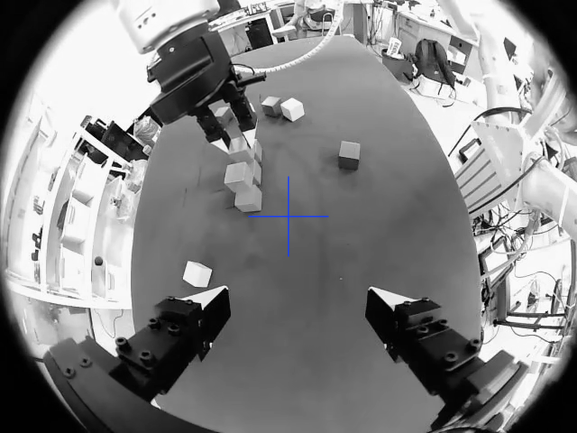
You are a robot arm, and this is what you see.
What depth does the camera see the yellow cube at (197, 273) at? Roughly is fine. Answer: Around 24 centimetres.
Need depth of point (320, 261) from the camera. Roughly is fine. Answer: Around 25 centimetres.
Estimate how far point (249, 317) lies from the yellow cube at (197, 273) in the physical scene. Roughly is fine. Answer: Around 10 centimetres.
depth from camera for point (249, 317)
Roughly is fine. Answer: Around 24 centimetres.
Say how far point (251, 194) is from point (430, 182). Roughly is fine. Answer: Around 28 centimetres.
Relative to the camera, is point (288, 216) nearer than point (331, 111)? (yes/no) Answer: Yes.
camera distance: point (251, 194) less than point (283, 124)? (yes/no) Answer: Yes.
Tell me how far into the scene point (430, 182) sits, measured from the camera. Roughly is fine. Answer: Around 25 centimetres.
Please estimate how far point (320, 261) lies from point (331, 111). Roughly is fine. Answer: Around 28 centimetres.
